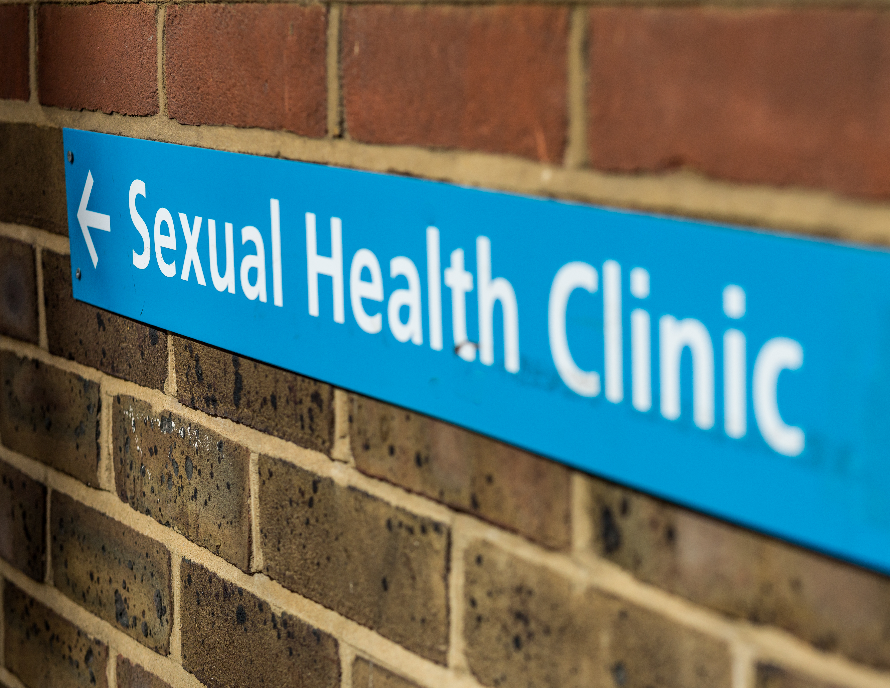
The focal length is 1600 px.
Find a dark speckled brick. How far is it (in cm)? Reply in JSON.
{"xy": [573, 633], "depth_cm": 70.8}
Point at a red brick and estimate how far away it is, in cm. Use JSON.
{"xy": [458, 77], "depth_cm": 70.9}
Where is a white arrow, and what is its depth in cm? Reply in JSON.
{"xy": [91, 219], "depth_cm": 95.8}
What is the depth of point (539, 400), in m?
0.682
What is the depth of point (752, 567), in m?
0.636
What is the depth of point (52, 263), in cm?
102.9
